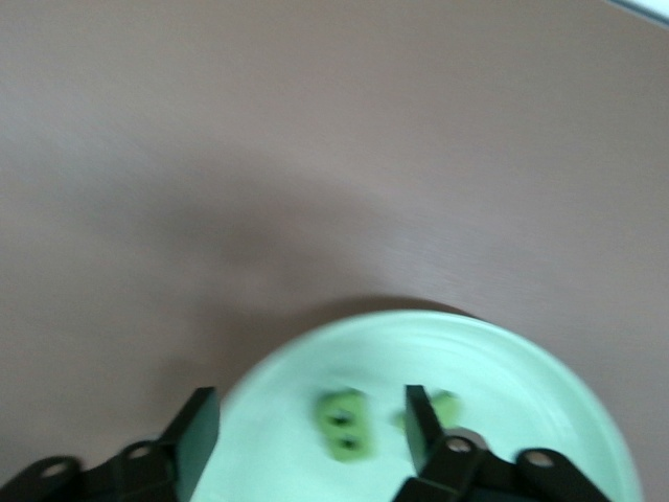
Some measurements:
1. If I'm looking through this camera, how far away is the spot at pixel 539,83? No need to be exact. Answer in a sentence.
The depth of the spot at pixel 539,83 is 20 cm.
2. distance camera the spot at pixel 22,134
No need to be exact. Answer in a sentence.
Along the camera's viewing axis, the spot at pixel 22,134 is 19 cm out.
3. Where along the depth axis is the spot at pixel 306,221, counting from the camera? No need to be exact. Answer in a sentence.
Relative to the camera, the spot at pixel 306,221 sits at a depth of 20 cm.
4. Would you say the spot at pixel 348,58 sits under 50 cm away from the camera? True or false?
True.
